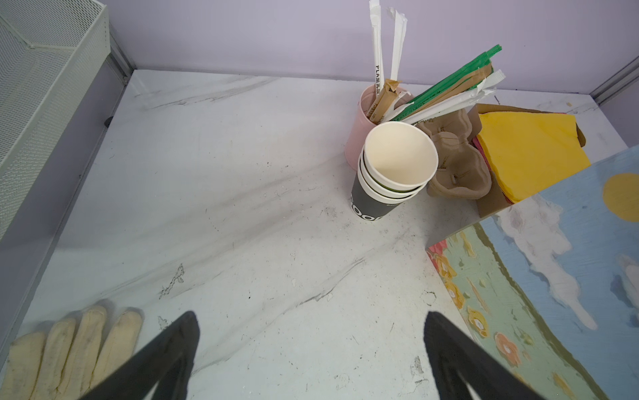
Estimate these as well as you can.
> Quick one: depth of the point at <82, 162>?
Roughly 14.8 in from the viewpoint.
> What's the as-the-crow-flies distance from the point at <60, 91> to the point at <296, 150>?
roughly 12.0 in
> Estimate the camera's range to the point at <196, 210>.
About 14.4 in from the camera.
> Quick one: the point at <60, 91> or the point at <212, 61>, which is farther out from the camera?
The point at <212, 61>, I'd say.
